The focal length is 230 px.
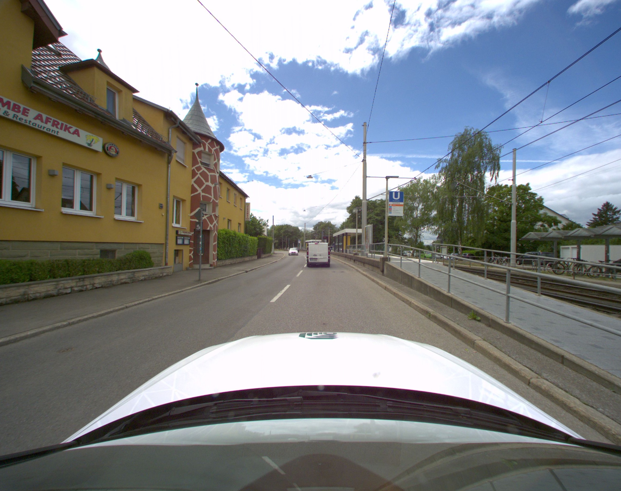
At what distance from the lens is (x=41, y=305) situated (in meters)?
5.64

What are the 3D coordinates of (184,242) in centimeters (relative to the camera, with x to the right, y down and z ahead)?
(-743, -10, 1326)

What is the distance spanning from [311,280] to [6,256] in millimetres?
9465

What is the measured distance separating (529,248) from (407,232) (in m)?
20.7

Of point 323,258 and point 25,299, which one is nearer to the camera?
point 25,299

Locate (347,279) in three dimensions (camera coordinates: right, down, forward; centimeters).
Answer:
(154, 165, 1087)

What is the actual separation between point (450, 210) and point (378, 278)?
66.2 feet

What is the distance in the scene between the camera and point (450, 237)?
87.2 feet

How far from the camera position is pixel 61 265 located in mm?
7089

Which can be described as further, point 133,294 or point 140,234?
point 140,234

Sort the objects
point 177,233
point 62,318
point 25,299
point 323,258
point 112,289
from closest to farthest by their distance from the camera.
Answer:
point 62,318
point 25,299
point 112,289
point 177,233
point 323,258

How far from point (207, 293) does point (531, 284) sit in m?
14.0

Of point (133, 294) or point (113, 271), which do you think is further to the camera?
point (113, 271)

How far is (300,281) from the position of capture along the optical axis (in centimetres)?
1059

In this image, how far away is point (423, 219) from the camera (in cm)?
3784

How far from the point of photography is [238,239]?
2013 cm

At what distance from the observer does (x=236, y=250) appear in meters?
20.2

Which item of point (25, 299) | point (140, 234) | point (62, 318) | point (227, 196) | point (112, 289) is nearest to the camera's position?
point (62, 318)

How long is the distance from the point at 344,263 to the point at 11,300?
63.5ft

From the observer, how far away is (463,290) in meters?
5.77

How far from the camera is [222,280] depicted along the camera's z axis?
36.5 feet

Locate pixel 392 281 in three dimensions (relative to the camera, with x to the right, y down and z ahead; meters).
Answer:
(3.00, 1.44, 9.03)

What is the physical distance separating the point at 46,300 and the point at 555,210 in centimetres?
6477
